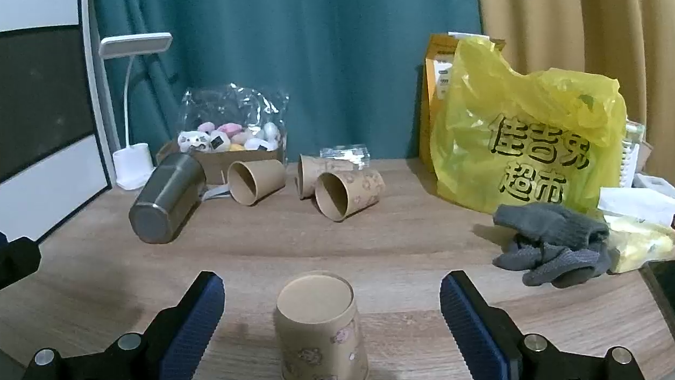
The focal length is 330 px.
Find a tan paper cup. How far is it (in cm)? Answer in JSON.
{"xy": [254, 180], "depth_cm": 52.1}
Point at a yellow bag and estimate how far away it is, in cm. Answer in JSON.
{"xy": [511, 136], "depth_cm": 44.5}
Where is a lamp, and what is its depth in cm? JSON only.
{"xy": [132, 161], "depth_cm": 63.3}
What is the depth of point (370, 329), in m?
0.295
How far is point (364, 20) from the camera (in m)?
0.567
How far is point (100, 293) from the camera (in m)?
0.348
